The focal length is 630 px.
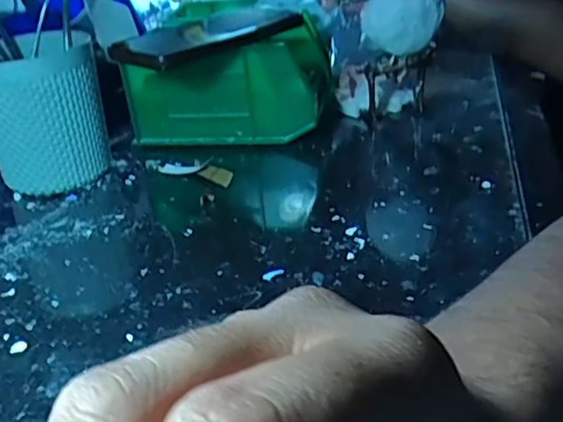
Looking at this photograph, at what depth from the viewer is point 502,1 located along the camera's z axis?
0.722 meters

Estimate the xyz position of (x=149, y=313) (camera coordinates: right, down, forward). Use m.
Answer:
(-0.075, 0.058, 0.355)

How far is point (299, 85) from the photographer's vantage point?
0.515 m

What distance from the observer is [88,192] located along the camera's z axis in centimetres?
49.5

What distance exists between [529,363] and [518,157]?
32.5 centimetres

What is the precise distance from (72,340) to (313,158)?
0.254 metres

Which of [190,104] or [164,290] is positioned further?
[190,104]

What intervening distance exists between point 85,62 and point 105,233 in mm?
137

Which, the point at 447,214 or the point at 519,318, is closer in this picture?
the point at 519,318

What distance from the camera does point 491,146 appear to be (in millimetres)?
505

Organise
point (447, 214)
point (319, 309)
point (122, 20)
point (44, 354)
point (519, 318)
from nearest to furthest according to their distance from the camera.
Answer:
1. point (319, 309)
2. point (519, 318)
3. point (44, 354)
4. point (447, 214)
5. point (122, 20)

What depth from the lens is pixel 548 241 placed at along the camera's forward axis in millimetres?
262

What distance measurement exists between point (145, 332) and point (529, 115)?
0.395 meters

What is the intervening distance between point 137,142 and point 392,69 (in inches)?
9.05

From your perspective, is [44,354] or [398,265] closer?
[44,354]

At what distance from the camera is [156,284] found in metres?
0.380

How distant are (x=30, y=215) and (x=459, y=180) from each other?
1.044ft

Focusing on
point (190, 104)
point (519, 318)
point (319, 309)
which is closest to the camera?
point (319, 309)

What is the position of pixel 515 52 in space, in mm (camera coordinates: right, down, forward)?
(251, -170, 692)

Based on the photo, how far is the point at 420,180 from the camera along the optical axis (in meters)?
0.465

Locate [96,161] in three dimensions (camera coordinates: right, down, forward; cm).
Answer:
(-15.0, -4.0, 50.8)

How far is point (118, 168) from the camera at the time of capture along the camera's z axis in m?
0.532

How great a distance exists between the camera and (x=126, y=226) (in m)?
0.444
